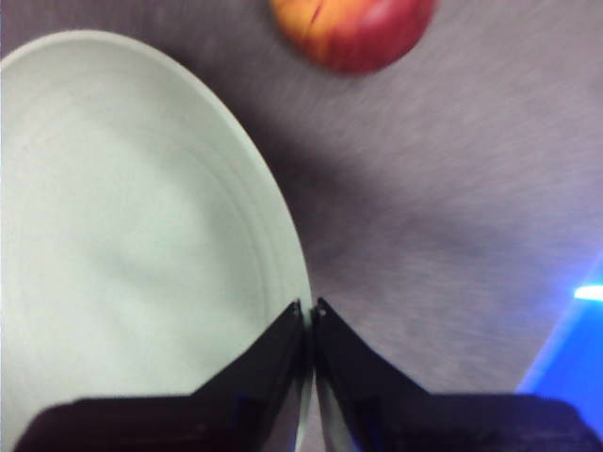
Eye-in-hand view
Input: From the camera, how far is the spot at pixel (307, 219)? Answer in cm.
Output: 21.2 centimeters.
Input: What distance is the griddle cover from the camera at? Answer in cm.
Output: No griddle cover in view.
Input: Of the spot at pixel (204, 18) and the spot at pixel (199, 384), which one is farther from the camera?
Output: The spot at pixel (204, 18).
